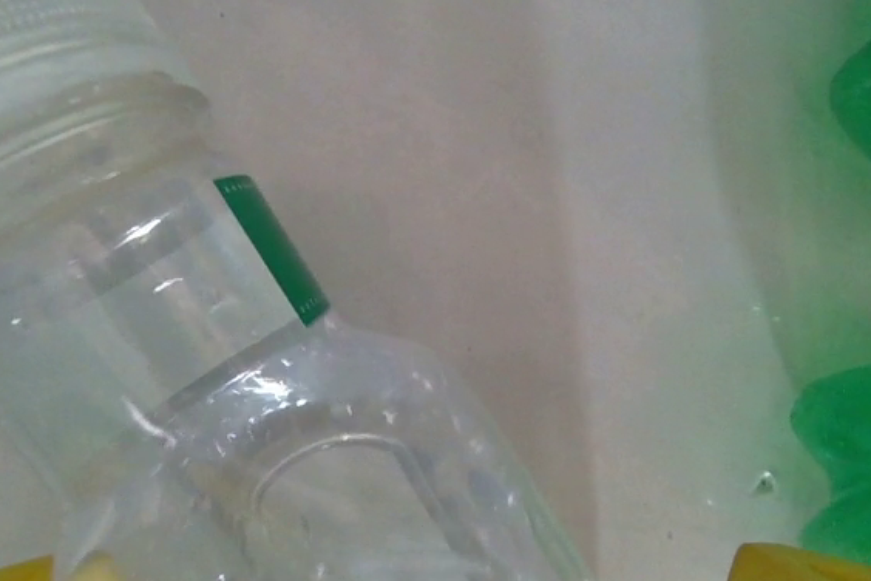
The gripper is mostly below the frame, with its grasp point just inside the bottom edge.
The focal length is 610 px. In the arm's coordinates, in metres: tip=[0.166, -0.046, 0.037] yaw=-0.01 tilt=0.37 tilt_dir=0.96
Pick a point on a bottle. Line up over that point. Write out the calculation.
Bottle: at (309, 538)
Spot straight below the gripper: (412, 556)
Error right in the picture ~ -0.016 m
Error up in the picture ~ 0.005 m
Picture right, in the arm's axes = (cos(yaw), sin(yaw)) = (cos(-0.01), sin(-0.01)) = (1.000, -0.010)
Picture up, in the arm's axes = (-sin(yaw), cos(yaw)) = (0.010, 1.000)
Move = error right * picture right + error up * picture up = -0.016 * (1.000, -0.010) + 0.005 * (0.010, 1.000) = (-0.016, 0.005) m
New position = tip + move = (0.166, -0.046) + (-0.016, 0.005) = (0.150, -0.041) m
Length of the move = sqrt((-0.016)**2 + 0.005**2) = 0.017 m
Lined up already (within 0.02 m)? 0.017 < 0.02, so yes
